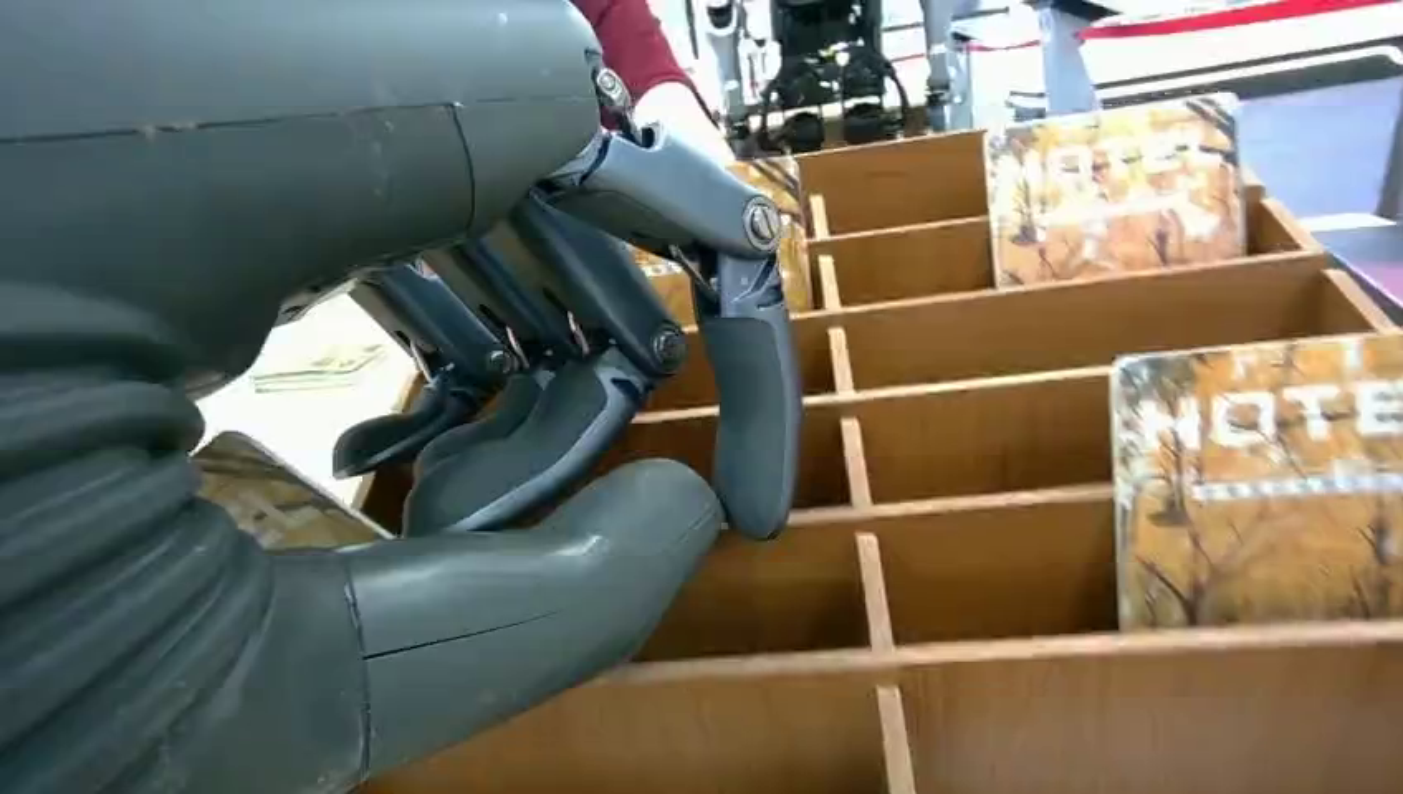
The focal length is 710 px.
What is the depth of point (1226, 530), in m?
0.115
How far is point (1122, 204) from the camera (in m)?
0.163
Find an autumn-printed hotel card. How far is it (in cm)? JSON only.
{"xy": [1112, 181], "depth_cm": 16.3}
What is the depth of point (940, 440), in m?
0.143
